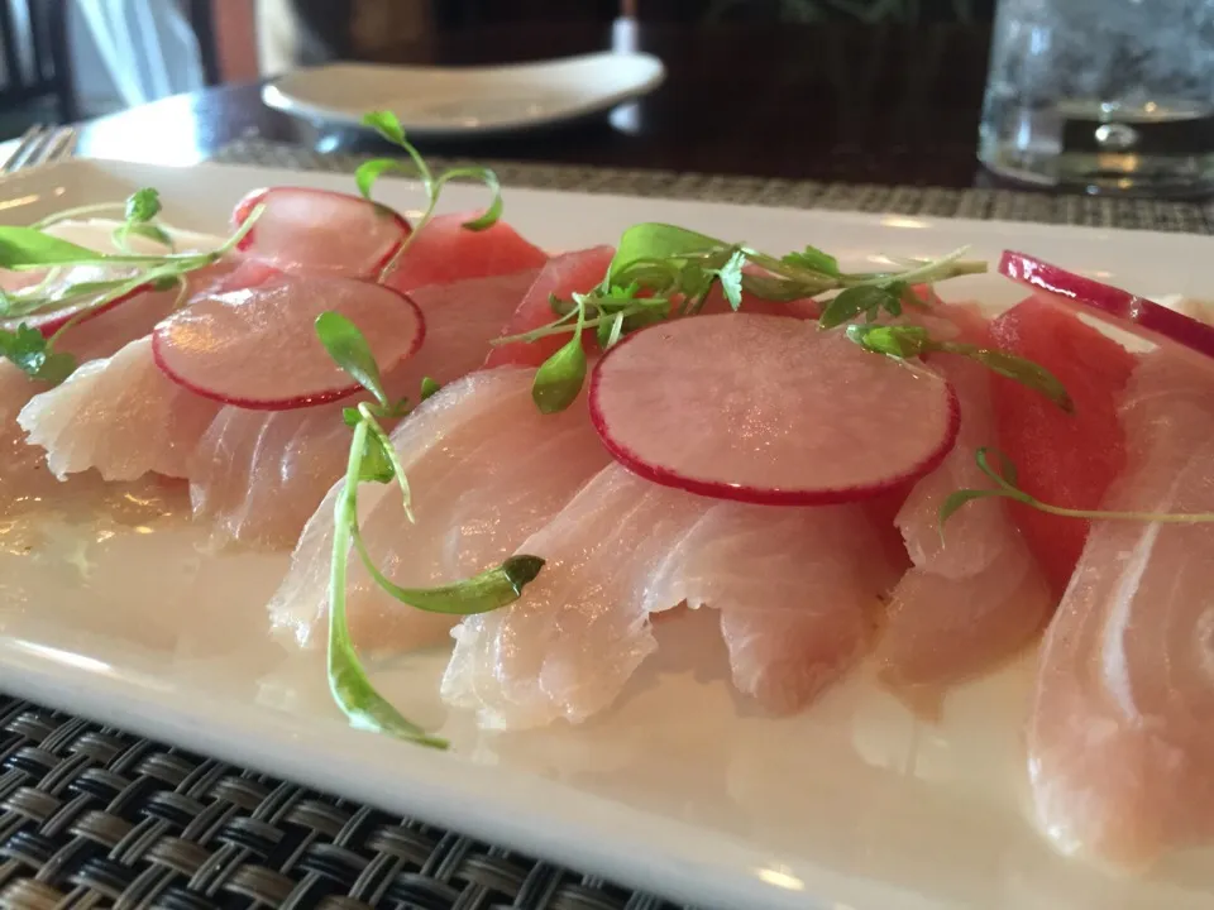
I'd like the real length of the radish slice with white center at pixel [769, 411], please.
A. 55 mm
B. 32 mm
B. 32 mm
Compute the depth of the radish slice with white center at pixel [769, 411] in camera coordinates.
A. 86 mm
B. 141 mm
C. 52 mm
B. 141 mm
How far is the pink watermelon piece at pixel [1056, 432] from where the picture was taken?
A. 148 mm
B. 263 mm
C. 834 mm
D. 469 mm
A. 148 mm
